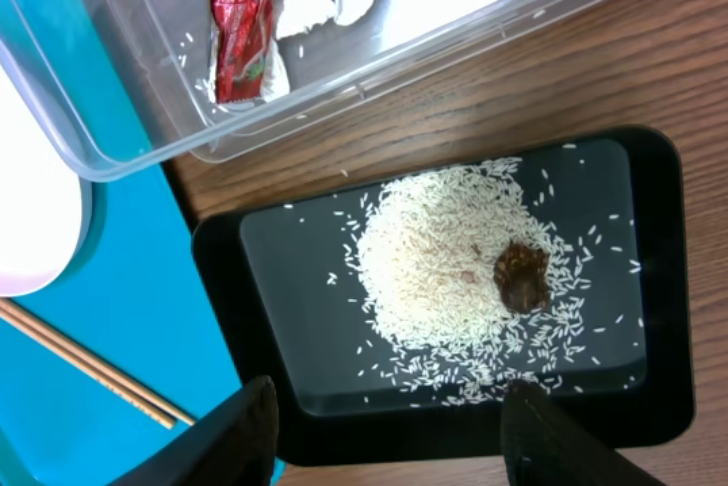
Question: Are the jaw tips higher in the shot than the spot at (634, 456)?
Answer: yes

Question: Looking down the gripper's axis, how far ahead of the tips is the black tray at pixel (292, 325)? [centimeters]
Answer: 19.0 cm

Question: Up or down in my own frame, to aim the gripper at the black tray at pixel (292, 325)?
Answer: down

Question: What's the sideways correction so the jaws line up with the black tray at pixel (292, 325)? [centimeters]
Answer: 6.9 cm to the left

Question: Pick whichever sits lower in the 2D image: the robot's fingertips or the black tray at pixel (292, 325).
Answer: the robot's fingertips

